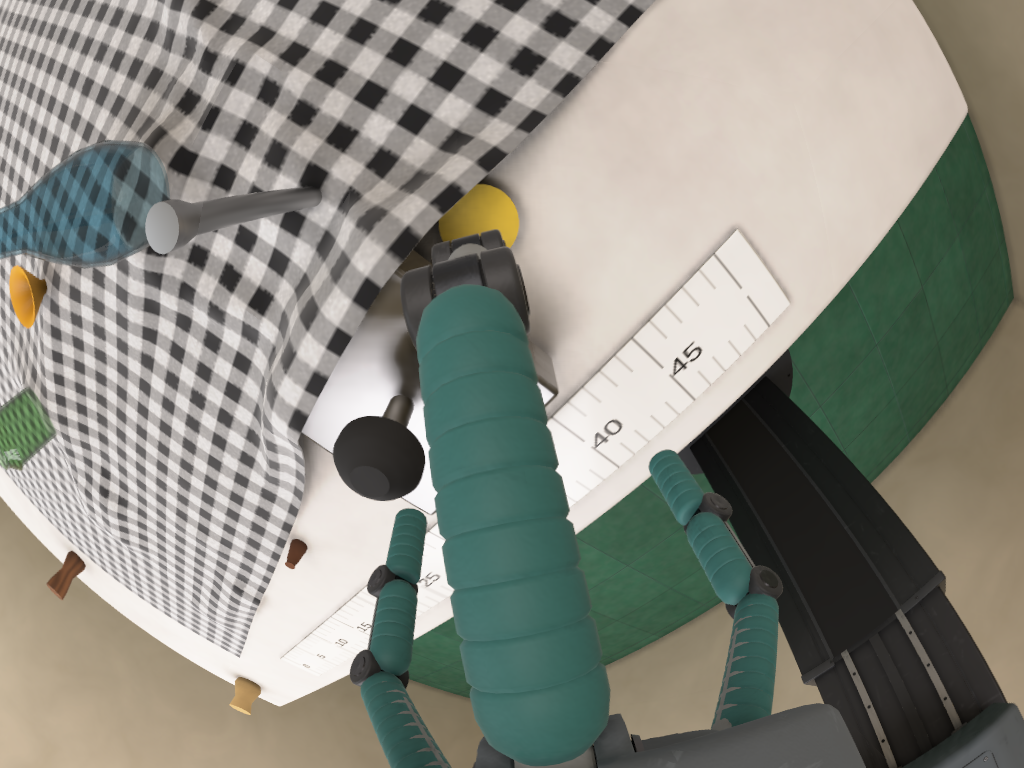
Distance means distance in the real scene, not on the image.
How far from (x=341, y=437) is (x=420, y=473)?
0.141 ft

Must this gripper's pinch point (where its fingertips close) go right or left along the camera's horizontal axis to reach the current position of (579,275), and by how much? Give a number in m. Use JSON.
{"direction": "right", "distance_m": 0.041}

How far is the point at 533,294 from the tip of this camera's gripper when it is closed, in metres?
0.13

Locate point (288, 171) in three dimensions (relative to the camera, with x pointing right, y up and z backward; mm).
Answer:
(-146, 139, -220)

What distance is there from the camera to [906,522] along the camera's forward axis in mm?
1128

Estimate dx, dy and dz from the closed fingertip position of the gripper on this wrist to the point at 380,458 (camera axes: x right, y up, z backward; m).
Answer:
(-0.065, -0.015, -0.011)

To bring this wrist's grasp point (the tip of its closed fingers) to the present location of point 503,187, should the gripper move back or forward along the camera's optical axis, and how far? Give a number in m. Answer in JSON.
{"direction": "forward", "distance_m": 0.065}

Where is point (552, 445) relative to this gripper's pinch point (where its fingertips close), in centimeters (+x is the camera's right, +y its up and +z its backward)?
(0.1, 1.2, 12.5)

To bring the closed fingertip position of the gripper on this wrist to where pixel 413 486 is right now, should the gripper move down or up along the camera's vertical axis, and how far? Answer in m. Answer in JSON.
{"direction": "down", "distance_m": 0.032}

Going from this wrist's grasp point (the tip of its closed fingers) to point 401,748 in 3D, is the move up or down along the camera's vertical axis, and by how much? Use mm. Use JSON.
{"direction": "down", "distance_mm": 80}

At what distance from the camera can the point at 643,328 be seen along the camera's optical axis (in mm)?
280

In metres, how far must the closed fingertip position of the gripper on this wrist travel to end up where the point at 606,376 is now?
0.14

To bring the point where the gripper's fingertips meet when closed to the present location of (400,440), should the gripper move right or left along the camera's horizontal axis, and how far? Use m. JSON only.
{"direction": "left", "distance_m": 0.056}

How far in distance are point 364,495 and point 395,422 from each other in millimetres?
43

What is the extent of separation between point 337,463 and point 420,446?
4.3cm

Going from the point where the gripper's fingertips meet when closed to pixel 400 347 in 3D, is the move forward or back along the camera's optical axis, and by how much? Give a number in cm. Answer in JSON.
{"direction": "forward", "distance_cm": 5.8}

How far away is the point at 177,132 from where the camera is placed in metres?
0.18

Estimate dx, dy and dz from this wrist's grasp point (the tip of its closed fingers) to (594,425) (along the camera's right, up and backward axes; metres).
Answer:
(0.060, -0.012, -0.142)

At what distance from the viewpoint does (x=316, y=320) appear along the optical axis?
225 millimetres

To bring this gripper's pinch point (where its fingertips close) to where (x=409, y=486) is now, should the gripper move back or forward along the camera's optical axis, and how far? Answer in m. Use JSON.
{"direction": "forward", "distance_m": 0.023}
